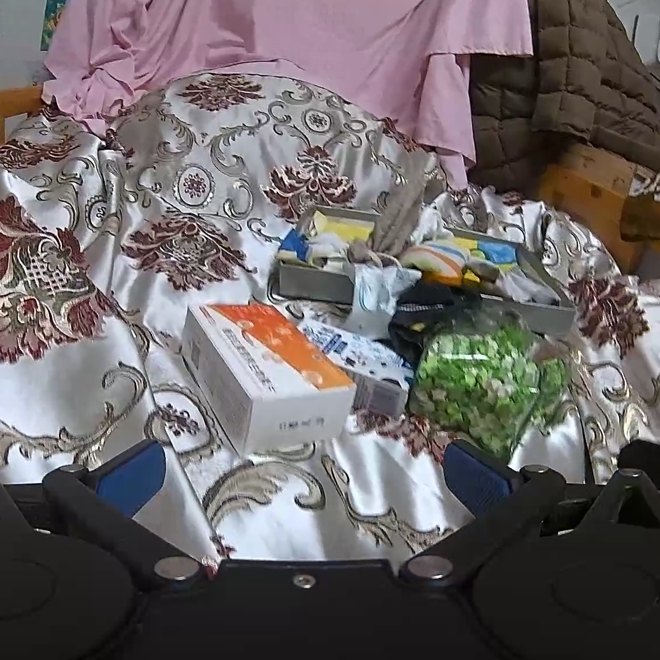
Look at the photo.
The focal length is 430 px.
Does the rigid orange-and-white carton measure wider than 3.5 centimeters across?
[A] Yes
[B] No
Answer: [A] Yes
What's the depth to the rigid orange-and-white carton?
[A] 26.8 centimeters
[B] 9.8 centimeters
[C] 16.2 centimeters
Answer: [A] 26.8 centimeters
